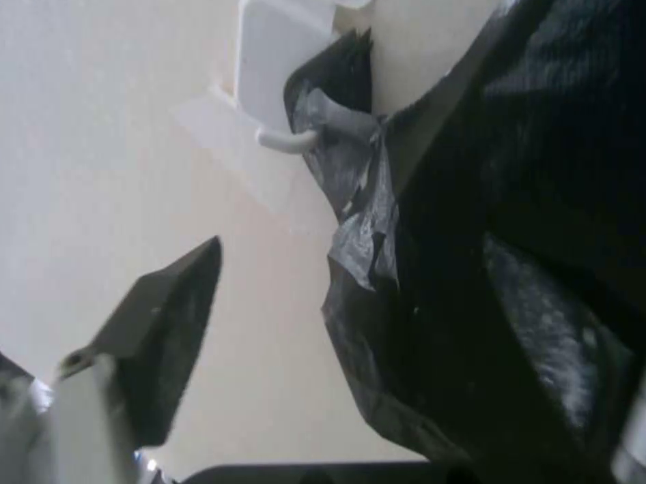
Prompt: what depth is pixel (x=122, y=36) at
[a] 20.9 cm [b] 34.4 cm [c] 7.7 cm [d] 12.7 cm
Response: a

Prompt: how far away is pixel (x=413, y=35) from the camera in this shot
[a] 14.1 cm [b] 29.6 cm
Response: a

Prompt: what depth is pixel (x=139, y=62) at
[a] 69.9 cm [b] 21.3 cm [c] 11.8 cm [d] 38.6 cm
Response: b

